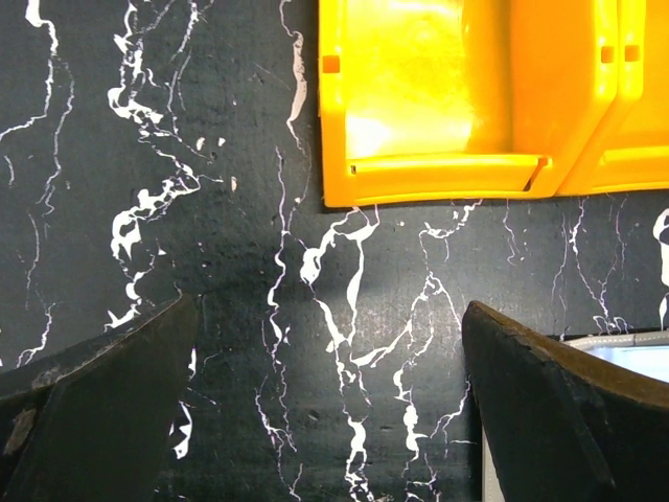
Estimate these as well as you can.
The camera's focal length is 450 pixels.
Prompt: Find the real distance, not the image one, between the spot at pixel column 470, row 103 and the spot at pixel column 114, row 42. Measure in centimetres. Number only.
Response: 19.9

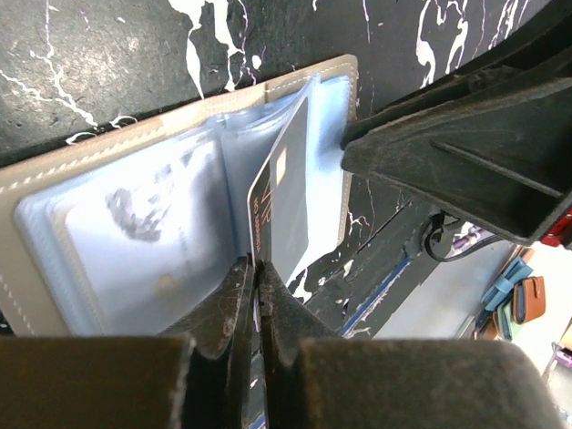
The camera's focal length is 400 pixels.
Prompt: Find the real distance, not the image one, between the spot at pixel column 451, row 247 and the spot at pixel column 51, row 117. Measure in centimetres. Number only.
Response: 40.4

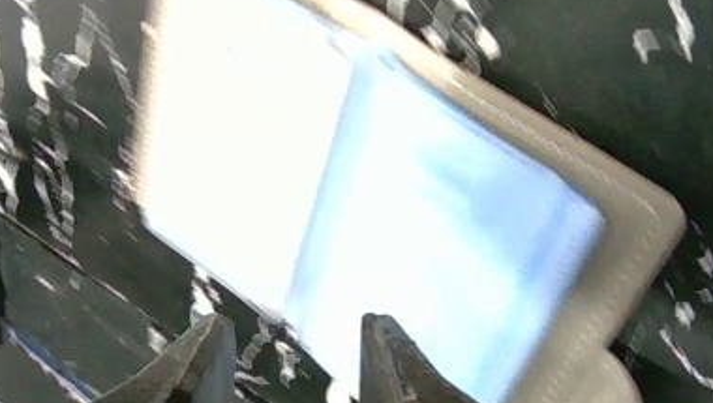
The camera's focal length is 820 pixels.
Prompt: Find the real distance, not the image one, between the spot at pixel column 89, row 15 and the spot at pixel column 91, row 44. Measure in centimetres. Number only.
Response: 1.0

